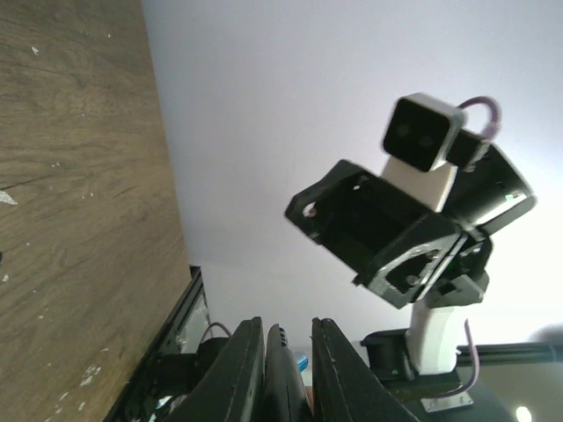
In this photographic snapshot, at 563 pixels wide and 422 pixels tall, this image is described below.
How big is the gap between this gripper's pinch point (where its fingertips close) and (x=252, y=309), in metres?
0.816

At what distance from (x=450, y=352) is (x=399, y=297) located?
301 mm

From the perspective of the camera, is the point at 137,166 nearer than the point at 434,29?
Yes

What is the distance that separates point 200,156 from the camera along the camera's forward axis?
756 mm

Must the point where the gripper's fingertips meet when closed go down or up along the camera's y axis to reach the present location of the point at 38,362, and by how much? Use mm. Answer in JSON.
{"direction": "down", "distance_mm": 109}

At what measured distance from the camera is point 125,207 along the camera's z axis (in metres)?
0.517

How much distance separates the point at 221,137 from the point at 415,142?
574 millimetres

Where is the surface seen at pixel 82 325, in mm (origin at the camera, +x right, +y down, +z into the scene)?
(-235, 130, 396)

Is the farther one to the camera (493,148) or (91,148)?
(91,148)

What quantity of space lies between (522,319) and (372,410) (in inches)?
40.96

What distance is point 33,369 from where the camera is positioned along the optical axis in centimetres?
32.4

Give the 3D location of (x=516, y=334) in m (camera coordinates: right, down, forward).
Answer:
(0.602, 0.313, 0.886)

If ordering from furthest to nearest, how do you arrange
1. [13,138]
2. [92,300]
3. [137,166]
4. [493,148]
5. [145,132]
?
1. [145,132]
2. [137,166]
3. [92,300]
4. [13,138]
5. [493,148]

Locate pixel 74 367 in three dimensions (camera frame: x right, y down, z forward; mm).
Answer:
(-233, 170, 377)

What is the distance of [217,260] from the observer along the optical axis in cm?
83.4

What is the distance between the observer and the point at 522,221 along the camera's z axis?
31.53 inches

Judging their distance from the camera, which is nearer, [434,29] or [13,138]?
[13,138]

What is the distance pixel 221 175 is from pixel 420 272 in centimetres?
61.1

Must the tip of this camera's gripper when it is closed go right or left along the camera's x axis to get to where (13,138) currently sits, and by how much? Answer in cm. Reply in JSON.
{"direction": "left", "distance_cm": 25.8}

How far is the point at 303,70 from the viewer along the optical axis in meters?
0.710

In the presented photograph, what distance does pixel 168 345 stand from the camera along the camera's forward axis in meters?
0.615

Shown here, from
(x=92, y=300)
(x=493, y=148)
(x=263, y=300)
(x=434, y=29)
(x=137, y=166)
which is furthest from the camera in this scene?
(x=263, y=300)

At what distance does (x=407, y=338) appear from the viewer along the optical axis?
0.482 m

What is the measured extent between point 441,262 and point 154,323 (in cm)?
50.5

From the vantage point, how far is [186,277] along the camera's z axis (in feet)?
2.454

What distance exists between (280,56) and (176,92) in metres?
0.228

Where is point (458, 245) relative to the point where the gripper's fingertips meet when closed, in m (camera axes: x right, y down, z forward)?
(0.114, -0.014, 0.131)
